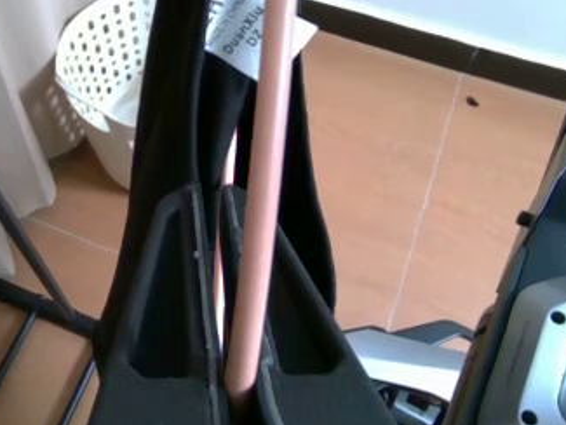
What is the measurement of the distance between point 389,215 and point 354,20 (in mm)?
530

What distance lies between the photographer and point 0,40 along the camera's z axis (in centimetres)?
88.6

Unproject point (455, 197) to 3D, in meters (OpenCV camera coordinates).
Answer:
(0.374, -0.033, 1.373)

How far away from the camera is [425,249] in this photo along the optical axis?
129.7 centimetres

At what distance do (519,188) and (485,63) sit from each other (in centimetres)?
33.1

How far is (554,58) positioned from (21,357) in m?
1.372

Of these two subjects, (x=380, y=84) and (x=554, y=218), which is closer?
(x=554, y=218)

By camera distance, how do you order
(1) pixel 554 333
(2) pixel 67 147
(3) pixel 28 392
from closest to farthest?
(1) pixel 554 333, (3) pixel 28 392, (2) pixel 67 147

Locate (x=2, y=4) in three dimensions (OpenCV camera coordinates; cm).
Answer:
(-45.6, -34.4, 86.5)

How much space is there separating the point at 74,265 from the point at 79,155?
0.978 ft

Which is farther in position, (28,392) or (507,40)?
(507,40)

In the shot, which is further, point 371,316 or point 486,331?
point 371,316

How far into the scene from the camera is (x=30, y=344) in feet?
3.555

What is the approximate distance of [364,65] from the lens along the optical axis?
5.115 ft

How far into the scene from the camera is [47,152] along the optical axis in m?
1.246

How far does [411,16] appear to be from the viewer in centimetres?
146.8

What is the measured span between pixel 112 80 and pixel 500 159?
0.919 meters

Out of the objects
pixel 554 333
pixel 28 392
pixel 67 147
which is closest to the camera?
pixel 554 333

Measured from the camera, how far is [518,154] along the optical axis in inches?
57.07

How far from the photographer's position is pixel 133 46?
127.0 cm

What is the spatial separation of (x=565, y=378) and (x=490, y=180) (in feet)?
3.805

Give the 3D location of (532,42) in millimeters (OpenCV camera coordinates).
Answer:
(556, -389, 1446)

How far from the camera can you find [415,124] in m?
1.472
